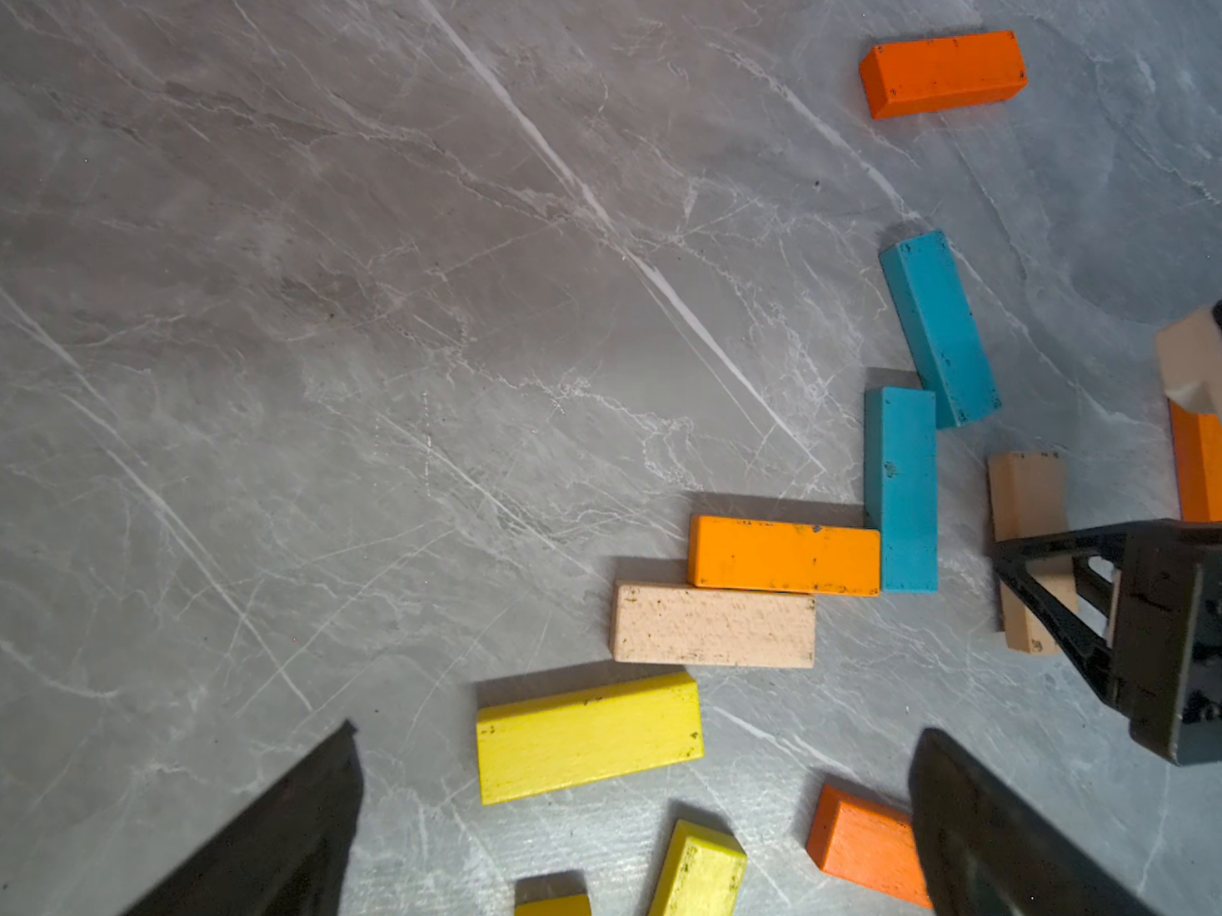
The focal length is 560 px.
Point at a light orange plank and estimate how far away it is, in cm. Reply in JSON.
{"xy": [784, 556], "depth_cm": 24.3}
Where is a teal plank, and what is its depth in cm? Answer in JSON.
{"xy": [900, 490], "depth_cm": 25.9}
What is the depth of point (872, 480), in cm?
26.4
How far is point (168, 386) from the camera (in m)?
0.21
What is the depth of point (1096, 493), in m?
0.30
